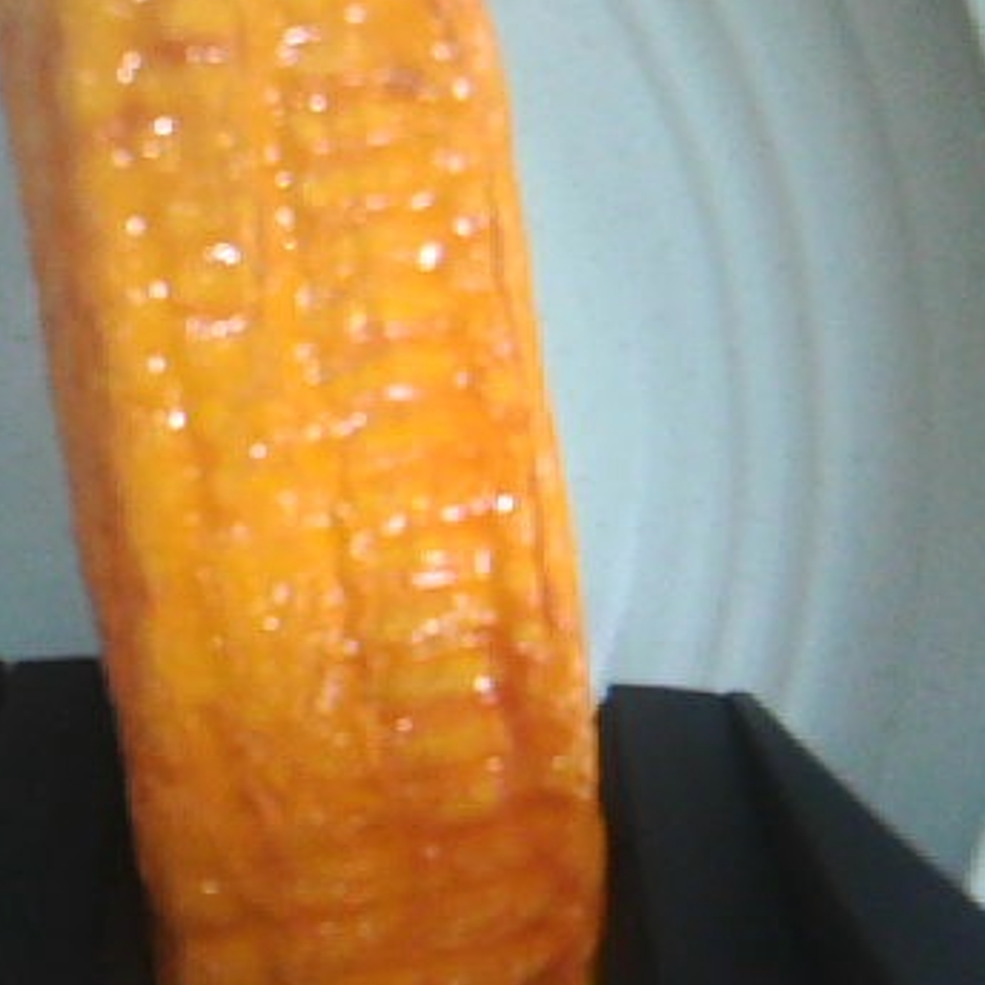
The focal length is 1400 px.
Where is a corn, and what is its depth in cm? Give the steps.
Pixel: (247, 70)
Edges: (74, 527), (554, 446)
Apparent size = √((554 - 74)² + (527 - 446)²) = 487 px
Physical size ≈ 3.3 cm
Depth = focal length × physical size / apparent size = 1400 × 3.3 / 487 = 9.5 cm
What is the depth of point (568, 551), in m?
0.096
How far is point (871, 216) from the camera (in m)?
0.132
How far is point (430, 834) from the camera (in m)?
0.090
